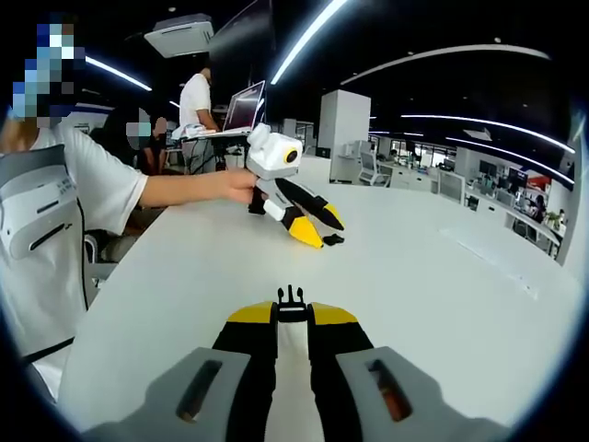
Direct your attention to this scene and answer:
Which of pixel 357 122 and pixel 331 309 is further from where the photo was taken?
pixel 357 122

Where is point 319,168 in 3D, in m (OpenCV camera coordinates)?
(0.301, -0.610, 2.195)

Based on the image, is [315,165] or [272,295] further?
[315,165]

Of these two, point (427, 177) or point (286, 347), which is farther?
point (427, 177)

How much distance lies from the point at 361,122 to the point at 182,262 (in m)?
5.31

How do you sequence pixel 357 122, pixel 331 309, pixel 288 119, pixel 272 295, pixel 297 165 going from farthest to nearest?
pixel 288 119 → pixel 357 122 → pixel 297 165 → pixel 272 295 → pixel 331 309

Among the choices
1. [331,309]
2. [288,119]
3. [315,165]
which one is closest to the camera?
[331,309]

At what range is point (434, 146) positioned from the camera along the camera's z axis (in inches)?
170.46

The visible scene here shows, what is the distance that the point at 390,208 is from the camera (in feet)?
1.53

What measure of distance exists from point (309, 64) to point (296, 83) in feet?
3.52

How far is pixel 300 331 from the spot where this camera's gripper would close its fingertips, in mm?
35

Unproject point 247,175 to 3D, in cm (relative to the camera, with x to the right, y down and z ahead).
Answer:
(-8.1, -7.8, 32.5)

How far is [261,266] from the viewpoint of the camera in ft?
0.70

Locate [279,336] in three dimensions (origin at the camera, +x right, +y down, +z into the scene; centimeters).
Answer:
(-1.1, 9.0, 13.1)

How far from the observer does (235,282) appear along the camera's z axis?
18.5 centimetres

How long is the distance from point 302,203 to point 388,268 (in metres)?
0.18

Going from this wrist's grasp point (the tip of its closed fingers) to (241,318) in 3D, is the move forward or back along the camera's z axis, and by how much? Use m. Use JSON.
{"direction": "back", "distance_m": 0.039}

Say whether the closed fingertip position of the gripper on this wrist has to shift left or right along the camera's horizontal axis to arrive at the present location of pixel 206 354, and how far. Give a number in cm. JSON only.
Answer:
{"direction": "left", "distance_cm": 4.5}

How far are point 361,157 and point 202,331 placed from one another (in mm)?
3848

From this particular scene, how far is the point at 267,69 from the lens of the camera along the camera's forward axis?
3.46 m

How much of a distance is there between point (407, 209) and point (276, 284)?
45.9cm

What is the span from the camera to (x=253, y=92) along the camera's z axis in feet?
2.44

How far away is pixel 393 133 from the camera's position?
17.189 feet

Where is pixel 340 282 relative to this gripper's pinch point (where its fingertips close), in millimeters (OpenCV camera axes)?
(37, 10, 67)

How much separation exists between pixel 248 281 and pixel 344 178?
4.86m

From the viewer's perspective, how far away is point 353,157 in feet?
13.79

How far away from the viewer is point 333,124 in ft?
14.50
